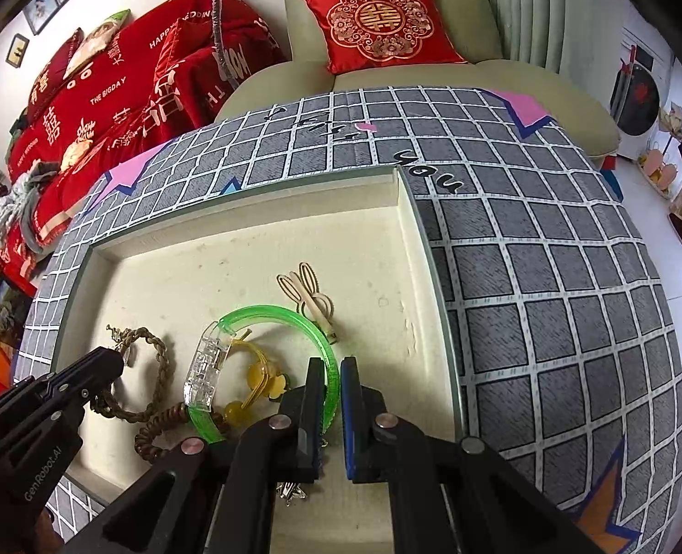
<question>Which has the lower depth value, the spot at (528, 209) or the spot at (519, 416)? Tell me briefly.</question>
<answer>The spot at (519, 416).</answer>
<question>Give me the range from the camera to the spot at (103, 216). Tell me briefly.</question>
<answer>11.2 inches or so.</answer>
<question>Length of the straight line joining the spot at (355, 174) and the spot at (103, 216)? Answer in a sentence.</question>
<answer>They're about 14.1 inches apart.</answer>
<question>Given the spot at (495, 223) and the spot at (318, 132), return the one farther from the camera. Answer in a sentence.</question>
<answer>I'd go with the spot at (318, 132).</answer>
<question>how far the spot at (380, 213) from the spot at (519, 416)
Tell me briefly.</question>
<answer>approx 6.1 inches</answer>
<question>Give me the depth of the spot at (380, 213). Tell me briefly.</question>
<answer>Maybe 7.5 inches.</answer>
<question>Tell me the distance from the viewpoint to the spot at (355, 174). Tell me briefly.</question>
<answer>About 6.7 inches from the camera.</answer>
